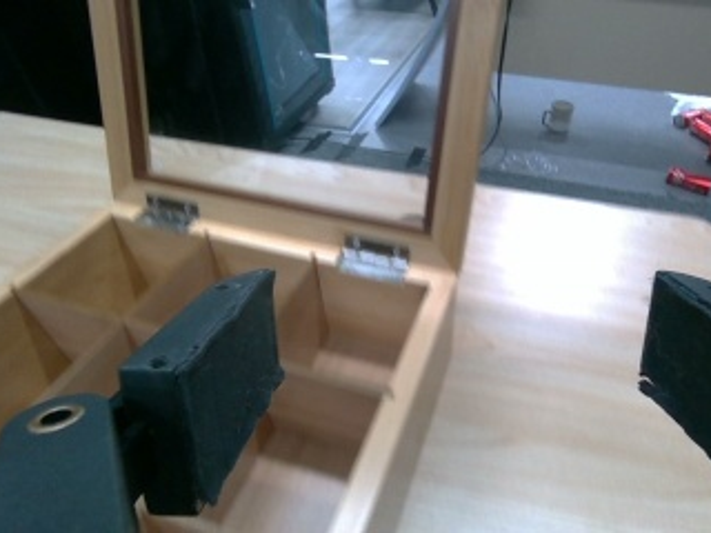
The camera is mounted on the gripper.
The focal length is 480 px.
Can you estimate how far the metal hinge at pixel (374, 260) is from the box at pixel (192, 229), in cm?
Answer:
Around 11.5 cm
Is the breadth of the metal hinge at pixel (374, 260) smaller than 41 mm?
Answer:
Yes
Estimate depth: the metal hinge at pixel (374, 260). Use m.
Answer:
Around 0.270 m
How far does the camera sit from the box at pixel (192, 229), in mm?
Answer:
Around 289 mm
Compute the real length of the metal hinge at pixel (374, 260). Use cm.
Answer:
Around 3.9 cm
